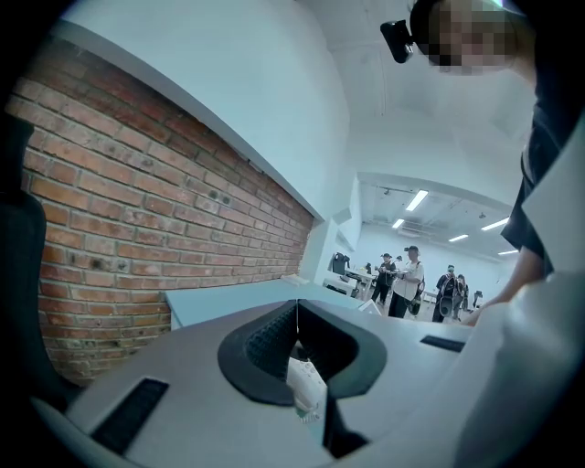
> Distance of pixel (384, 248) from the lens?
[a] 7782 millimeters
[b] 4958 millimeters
b
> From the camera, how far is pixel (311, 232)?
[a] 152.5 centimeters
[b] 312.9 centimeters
a
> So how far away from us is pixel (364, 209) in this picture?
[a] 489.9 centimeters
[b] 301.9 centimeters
a
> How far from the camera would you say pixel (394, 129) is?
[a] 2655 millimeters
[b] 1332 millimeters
b
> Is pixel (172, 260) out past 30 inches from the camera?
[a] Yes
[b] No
b
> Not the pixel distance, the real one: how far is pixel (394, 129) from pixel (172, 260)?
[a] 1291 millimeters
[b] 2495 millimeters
b
